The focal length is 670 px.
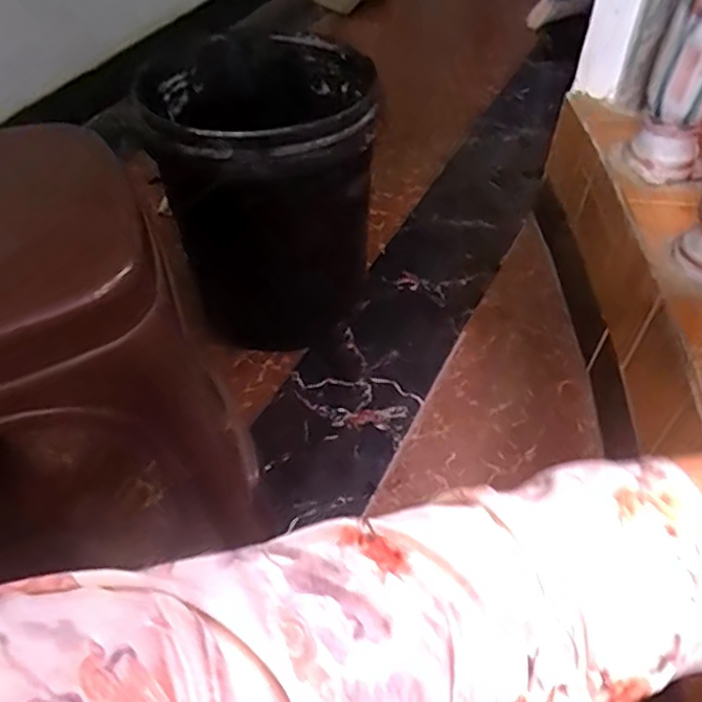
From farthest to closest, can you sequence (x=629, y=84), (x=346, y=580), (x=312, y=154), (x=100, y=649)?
(x=629, y=84), (x=312, y=154), (x=346, y=580), (x=100, y=649)

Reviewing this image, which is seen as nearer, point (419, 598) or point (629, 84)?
point (419, 598)

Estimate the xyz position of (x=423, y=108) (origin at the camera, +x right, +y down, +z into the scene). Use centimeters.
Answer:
(17.2, -57.4, 157.2)

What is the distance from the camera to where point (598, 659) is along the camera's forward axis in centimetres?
24.5

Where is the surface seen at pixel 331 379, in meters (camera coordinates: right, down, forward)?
(-0.028, 0.041, 0.967)

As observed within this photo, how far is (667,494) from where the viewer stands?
0.249 m

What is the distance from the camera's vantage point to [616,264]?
902 millimetres

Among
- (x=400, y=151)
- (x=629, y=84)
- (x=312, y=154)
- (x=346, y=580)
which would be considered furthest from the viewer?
(x=400, y=151)

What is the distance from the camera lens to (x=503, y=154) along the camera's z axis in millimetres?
1330

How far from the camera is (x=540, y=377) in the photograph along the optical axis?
984 mm

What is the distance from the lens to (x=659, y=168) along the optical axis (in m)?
0.890

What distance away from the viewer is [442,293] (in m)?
1.089

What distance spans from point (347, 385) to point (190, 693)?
804 millimetres

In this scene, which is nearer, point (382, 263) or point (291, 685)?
point (291, 685)

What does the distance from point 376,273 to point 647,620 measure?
0.910m

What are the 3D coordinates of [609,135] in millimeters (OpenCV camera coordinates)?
(390, -325, 991)

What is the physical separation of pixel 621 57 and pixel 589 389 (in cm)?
52.5

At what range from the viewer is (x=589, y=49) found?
1.022m

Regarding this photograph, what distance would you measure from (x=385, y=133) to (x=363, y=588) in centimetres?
132.1

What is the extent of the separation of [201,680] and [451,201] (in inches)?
48.42

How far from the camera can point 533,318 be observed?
1058 millimetres

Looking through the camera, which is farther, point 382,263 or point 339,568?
point 382,263

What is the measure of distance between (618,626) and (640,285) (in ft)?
2.189
